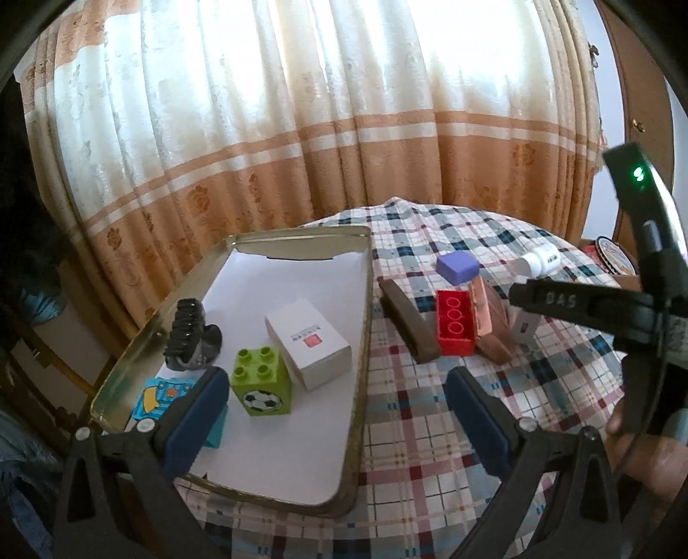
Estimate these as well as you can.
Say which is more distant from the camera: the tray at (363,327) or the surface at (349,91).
The surface at (349,91)

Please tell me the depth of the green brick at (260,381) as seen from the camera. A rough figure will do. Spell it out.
Fifteen centimetres

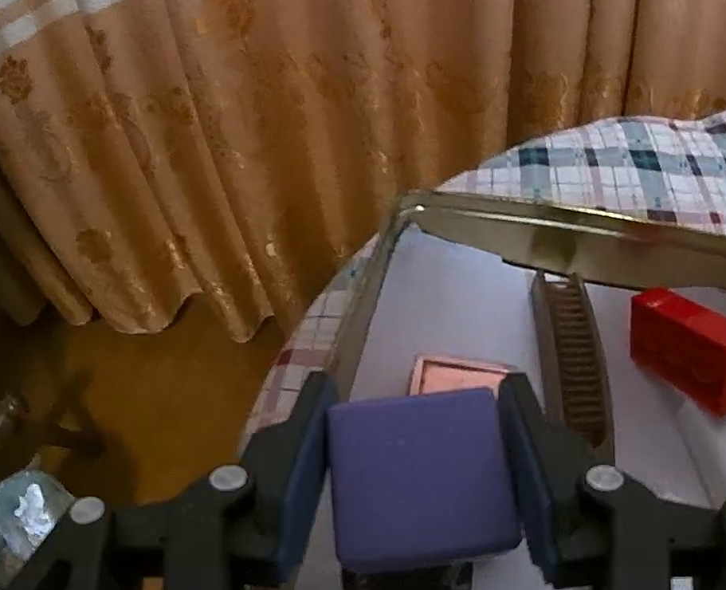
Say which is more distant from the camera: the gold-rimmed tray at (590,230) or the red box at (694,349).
The gold-rimmed tray

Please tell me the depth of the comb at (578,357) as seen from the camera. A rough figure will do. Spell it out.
Nineteen centimetres

